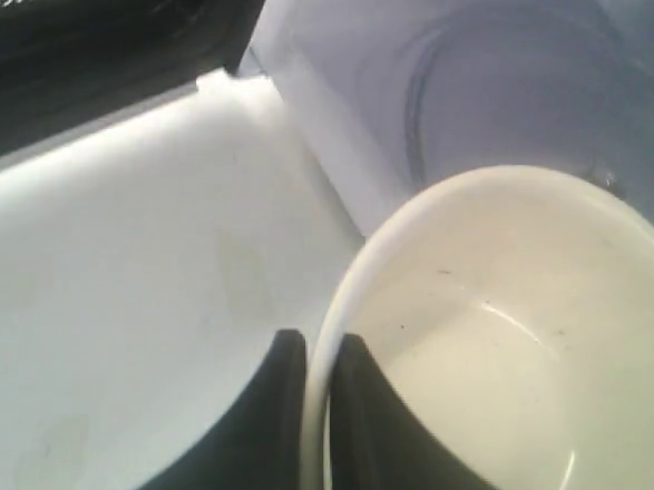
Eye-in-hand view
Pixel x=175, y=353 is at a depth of 10 inches.
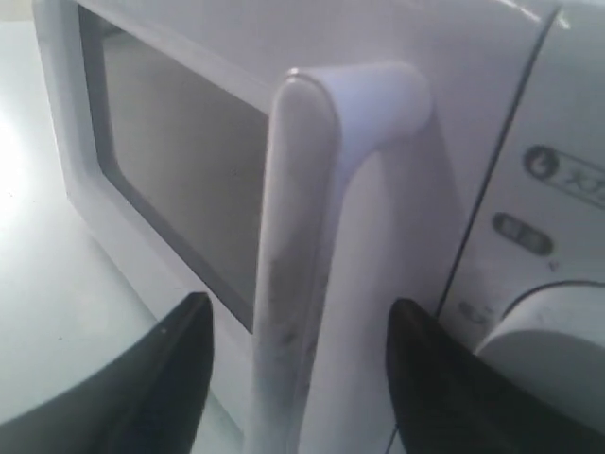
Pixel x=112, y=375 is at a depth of 3 inches.
